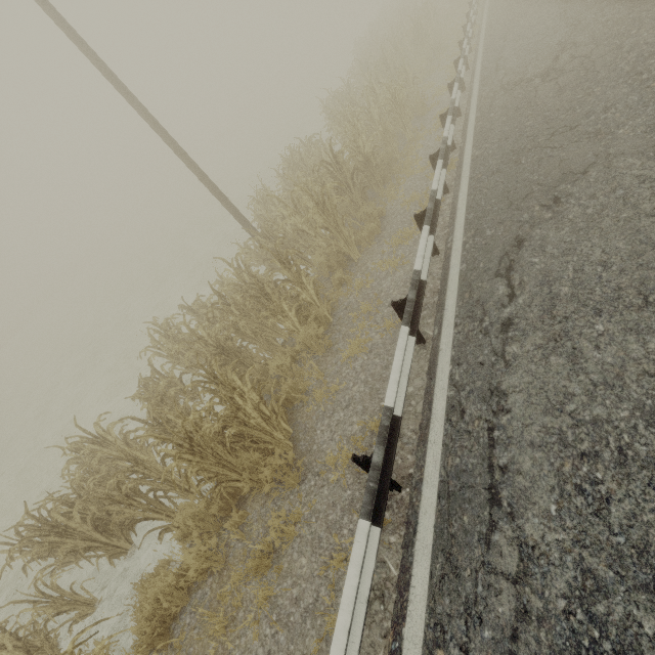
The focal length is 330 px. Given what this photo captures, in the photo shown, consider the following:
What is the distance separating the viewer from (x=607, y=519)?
2.47 m

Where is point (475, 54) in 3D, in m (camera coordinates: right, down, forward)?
(5.44, -10.03, 12.04)

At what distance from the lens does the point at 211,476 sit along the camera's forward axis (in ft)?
14.9

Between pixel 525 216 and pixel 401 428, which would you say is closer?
pixel 401 428

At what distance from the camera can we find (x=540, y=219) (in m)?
4.82

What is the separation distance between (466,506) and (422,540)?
535 mm

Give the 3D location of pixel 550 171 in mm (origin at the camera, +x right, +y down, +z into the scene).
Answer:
(3653, -2562, 5375)

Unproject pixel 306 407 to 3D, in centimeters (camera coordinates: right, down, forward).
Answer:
(-34, 130, 532)

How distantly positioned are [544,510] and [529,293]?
2.52 metres

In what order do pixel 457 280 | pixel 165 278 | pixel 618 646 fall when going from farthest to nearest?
1. pixel 165 278
2. pixel 457 280
3. pixel 618 646

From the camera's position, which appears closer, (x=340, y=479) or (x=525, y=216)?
(x=340, y=479)

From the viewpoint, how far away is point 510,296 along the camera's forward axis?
4273mm

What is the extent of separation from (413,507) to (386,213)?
6.67 meters

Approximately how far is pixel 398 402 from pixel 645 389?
211cm

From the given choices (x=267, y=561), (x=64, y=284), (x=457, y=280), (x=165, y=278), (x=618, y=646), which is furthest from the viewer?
(x=64, y=284)

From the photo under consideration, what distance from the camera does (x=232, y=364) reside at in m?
5.08

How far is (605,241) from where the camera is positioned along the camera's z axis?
397 centimetres

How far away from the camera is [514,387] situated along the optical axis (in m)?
3.50

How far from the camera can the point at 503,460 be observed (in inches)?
123

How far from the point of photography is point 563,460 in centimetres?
286

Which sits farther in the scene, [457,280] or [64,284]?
[64,284]

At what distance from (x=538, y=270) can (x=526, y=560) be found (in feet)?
10.8

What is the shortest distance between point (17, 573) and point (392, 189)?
13029mm
